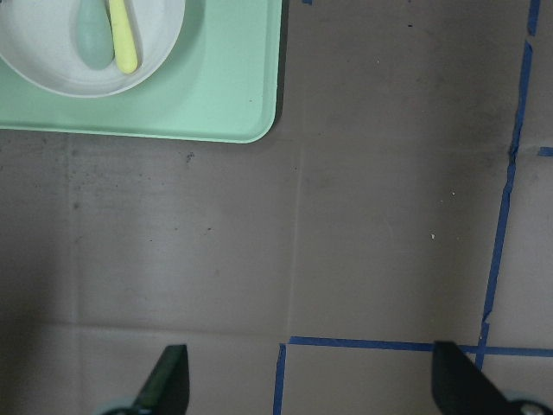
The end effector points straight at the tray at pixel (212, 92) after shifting 8 cm to the left and 15 cm up.
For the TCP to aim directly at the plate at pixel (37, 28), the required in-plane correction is 26 cm to the left and 21 cm up.
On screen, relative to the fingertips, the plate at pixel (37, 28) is higher.
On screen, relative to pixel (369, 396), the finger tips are higher.
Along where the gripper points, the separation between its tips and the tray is 29 cm.
